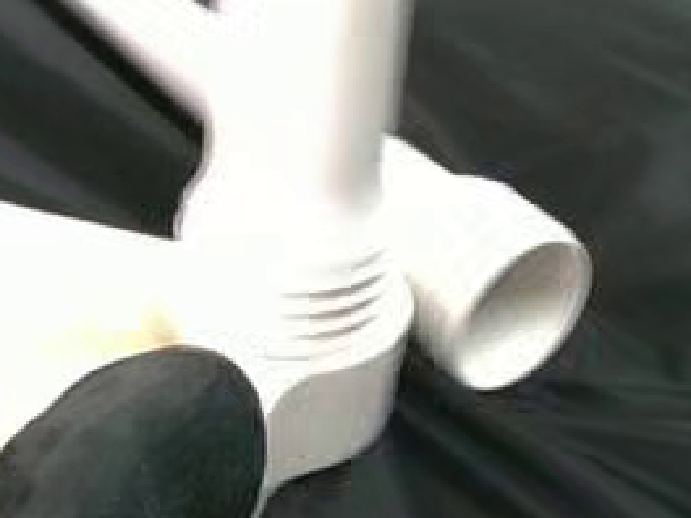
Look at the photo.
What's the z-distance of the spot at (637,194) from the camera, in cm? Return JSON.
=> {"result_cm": 31.0}
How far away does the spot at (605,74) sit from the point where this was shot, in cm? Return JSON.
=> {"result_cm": 37.3}
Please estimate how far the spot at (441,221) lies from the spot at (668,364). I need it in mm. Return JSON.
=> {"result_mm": 73}
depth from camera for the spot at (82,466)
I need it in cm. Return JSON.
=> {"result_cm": 7.4}
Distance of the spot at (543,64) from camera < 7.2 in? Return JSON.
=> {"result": false}
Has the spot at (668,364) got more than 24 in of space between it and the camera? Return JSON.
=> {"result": false}
